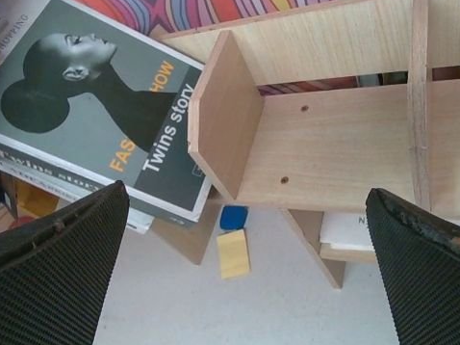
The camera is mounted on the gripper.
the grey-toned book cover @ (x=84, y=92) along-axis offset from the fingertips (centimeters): 19
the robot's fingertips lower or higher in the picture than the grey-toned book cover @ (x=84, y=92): lower
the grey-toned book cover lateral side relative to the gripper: left
